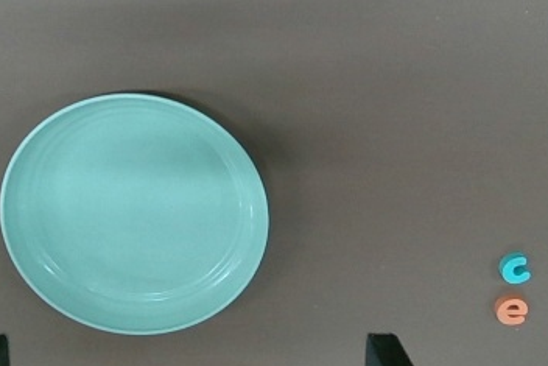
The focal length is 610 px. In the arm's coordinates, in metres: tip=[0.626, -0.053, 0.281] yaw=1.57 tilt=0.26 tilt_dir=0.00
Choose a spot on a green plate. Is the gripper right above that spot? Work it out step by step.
Green plate: at (134, 204)
Where the gripper would land: (212, 70)
Offset right in the image ≈ -0.062 m
Offset up in the image ≈ -0.104 m
Image right, in the arm's axes = (cos(yaw), sin(yaw)) = (cos(1.57), sin(1.57)) = (0.001, 1.000)
Image up, in the arm's axes = (-sin(yaw), cos(yaw)) = (-1.000, 0.001)
Move = offset right * image right + offset up * image up = -0.062 * (0.001, 1.000) + (-0.104) * (-1.000, 0.001) = (0.104, -0.062) m
Target = tip + move = (0.626, -0.053) + (0.104, -0.062) = (0.730, -0.115) m
Length of the move = sqrt(0.104^2 + (-0.062)^2) = 0.121 m
Lined up (within 0.02 m)? 0.121 >= 0.02, so no
